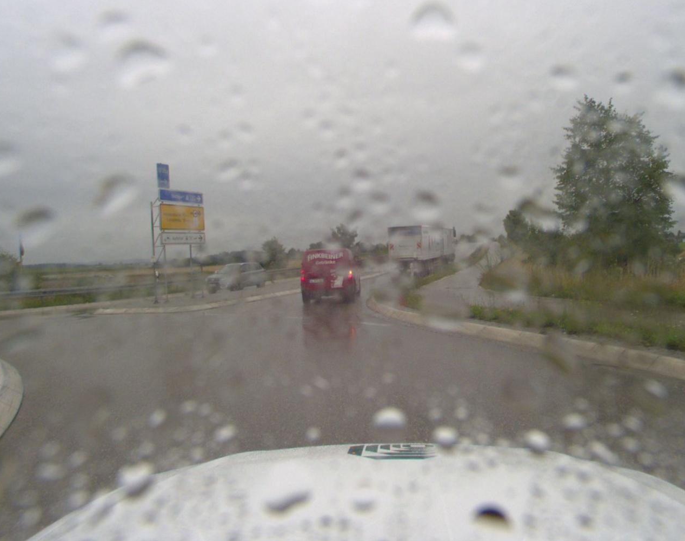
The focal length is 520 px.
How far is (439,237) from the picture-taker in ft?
143

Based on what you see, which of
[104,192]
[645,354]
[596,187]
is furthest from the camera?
[104,192]

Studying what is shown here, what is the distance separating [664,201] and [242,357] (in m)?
15.0

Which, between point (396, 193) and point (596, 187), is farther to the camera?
point (396, 193)

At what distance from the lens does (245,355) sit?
8.39m

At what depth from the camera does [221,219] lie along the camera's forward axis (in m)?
21.7

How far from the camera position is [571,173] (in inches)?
666

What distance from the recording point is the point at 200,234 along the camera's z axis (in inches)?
870

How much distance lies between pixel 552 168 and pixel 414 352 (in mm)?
12485

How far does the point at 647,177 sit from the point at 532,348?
11.4 m

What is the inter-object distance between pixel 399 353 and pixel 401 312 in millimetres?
4994

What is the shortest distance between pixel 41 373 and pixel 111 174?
13689mm

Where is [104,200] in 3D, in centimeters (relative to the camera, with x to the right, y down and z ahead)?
(-864, -256, 1989)

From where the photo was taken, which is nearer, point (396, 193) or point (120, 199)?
point (120, 199)

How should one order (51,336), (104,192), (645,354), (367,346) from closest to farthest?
(645,354)
(367,346)
(51,336)
(104,192)

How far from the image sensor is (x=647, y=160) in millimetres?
16198

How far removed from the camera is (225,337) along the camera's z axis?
10.7 metres

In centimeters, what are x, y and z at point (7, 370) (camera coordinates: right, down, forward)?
(-444, 130, 748)

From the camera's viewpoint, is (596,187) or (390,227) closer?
(596,187)

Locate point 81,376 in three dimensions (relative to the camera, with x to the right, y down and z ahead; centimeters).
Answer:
(-355, 142, 761)

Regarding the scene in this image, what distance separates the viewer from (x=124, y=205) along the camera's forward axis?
786 inches

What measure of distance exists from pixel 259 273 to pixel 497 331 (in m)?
23.8

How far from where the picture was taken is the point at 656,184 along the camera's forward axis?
15.6 metres
